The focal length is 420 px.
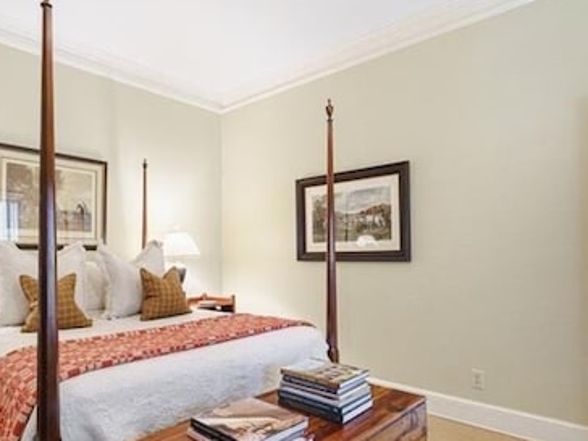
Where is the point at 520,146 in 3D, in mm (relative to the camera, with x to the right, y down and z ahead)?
(1435, -463, 2920)

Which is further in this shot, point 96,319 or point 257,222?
point 257,222

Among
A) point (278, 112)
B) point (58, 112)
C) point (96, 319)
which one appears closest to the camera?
point (96, 319)

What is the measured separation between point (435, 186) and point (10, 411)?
2.91m

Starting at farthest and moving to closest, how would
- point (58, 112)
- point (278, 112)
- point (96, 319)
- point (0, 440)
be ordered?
point (278, 112), point (58, 112), point (96, 319), point (0, 440)

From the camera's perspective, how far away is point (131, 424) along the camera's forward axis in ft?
4.87

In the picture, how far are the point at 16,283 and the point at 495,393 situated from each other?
3126 mm

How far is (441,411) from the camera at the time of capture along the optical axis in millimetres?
3101

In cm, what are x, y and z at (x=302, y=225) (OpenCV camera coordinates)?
(6, 6, 397)

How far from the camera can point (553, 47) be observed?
285cm

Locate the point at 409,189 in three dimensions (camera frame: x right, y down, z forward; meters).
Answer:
(0.86, -0.22, 3.36)

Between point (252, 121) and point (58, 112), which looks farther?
point (252, 121)

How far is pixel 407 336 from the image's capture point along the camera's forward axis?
3.30 metres

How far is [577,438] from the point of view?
260cm

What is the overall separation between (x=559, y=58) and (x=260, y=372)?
259cm

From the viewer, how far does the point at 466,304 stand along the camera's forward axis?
3.05 metres

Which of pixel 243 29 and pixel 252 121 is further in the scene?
pixel 252 121

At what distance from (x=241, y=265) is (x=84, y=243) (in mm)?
1633

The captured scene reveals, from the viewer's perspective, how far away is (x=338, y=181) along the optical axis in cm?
371

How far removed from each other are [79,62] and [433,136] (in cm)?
290

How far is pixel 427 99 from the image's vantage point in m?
3.31

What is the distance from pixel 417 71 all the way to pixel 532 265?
161cm

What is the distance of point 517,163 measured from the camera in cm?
293
